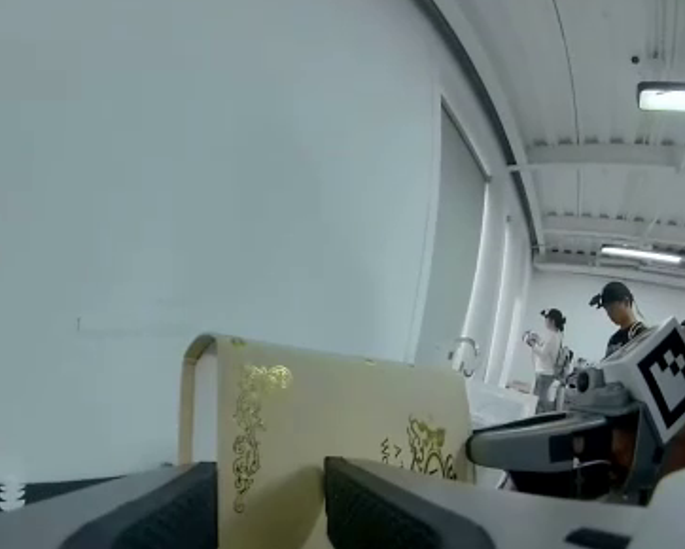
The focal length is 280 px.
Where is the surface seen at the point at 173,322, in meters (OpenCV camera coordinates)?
(-0.298, 0.081, 0.443)

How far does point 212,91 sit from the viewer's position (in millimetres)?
481

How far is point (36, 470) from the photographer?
0.222m

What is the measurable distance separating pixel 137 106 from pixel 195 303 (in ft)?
1.204

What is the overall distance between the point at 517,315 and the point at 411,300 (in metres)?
2.339

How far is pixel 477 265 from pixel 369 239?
4.754ft

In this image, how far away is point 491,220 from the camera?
7.342ft

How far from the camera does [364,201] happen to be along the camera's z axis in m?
0.870

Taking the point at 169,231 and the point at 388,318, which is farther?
the point at 388,318

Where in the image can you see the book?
[292, 540]

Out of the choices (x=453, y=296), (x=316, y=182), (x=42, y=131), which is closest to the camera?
(x=42, y=131)

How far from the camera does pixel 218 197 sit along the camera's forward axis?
50.6cm

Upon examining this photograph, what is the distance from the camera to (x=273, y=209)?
611 mm

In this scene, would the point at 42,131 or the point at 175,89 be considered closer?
the point at 42,131

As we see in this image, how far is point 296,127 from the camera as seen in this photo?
2.130ft

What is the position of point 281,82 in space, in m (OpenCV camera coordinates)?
(-0.119, -0.449, 0.607)

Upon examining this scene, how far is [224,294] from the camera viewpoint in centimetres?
52.7

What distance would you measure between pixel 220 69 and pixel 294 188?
0.298m
